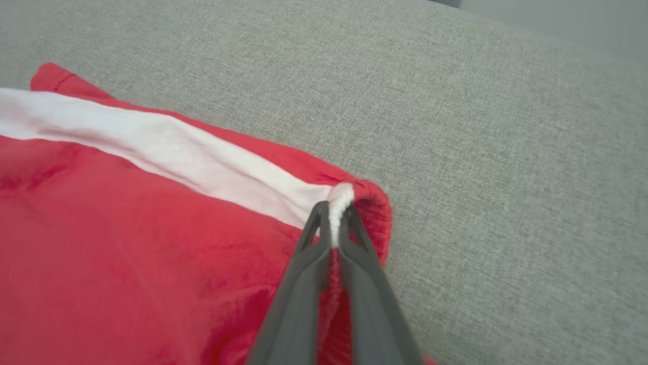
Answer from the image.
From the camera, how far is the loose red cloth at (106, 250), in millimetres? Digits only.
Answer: 119
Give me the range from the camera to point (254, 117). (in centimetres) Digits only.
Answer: 15.8
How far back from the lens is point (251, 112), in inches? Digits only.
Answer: 6.3
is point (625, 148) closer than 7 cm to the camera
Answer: No
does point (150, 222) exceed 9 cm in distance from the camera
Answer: Yes
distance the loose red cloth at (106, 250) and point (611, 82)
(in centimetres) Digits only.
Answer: 28.7
